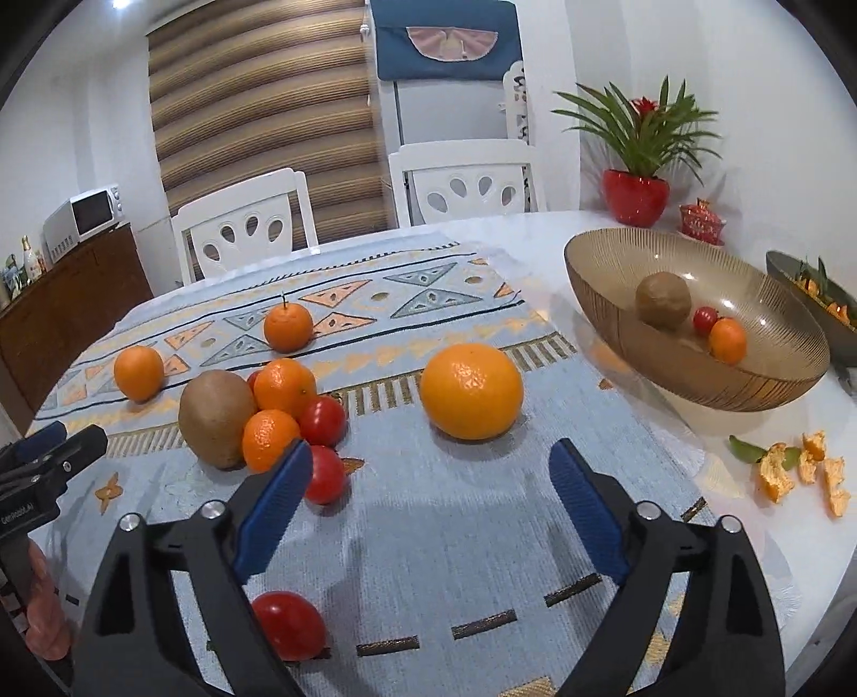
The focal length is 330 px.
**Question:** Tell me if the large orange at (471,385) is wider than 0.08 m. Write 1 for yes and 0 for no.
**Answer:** 0

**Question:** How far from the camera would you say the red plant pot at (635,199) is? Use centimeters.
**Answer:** 52.5 cm

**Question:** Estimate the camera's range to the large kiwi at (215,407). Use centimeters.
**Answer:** 16.0 cm

